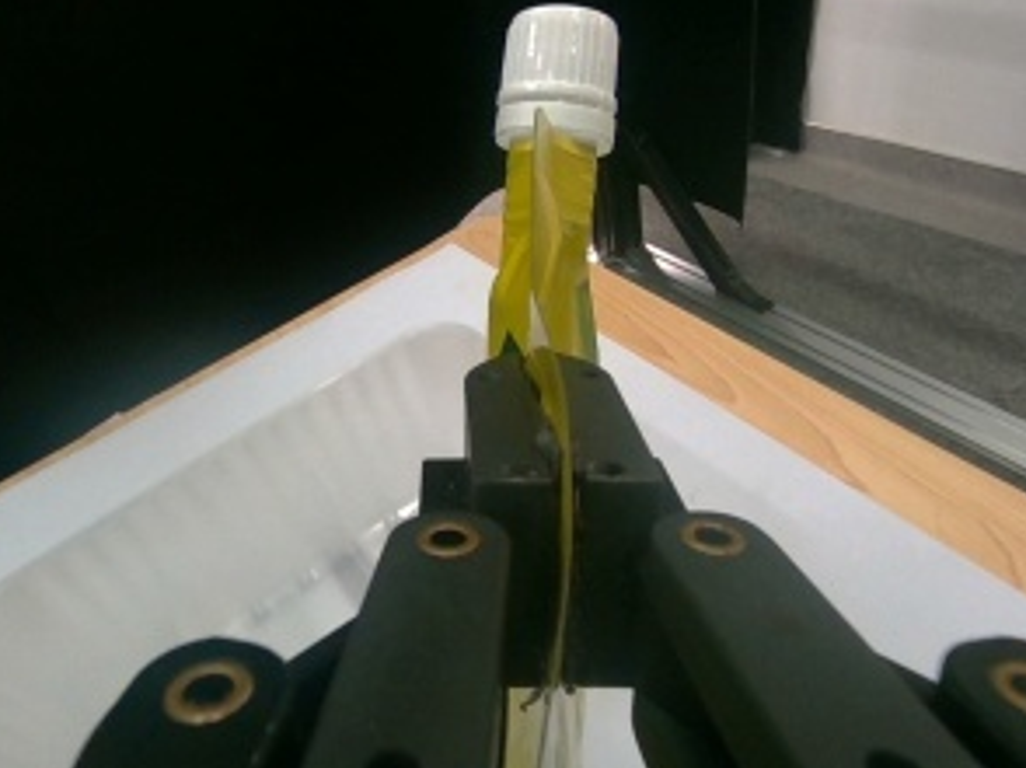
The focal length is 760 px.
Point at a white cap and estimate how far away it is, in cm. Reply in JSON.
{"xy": [563, 36], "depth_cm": 12.3}
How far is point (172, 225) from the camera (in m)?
1.229
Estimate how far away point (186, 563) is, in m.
0.330
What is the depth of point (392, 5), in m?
1.272
